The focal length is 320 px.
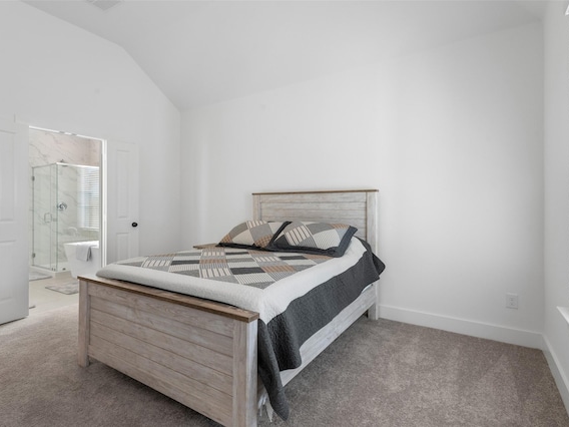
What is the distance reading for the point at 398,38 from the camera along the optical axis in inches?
110

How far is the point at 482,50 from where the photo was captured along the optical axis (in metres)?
2.62

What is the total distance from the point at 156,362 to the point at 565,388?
2.16 metres

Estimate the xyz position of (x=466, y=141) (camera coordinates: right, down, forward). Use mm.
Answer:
(1503, -594, 2675)

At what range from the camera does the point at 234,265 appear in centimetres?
210

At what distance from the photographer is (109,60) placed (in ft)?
12.3

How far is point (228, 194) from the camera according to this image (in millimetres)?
4129

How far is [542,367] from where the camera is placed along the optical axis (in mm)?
2109

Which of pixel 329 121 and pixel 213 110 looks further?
pixel 213 110

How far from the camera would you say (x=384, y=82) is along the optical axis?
3.04 m

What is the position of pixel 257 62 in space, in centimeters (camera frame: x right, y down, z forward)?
(-29, -164, 346)

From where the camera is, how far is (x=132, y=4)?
3128 mm

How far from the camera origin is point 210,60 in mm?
3669

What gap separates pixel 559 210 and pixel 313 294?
61.9 inches

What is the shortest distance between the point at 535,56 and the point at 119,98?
13.6 feet

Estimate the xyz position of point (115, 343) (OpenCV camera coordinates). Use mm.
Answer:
(-1011, 776, 1886)

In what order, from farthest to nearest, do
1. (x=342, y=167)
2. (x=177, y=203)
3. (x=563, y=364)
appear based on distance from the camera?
1. (x=177, y=203)
2. (x=342, y=167)
3. (x=563, y=364)

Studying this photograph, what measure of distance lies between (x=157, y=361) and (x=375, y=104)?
277 cm

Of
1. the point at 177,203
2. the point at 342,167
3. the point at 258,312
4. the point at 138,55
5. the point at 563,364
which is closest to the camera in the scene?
the point at 258,312

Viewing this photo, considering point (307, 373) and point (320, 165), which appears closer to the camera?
point (307, 373)

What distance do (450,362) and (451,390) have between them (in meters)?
0.37

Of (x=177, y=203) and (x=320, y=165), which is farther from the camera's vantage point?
(x=177, y=203)

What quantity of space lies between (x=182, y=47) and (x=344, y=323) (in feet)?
11.1
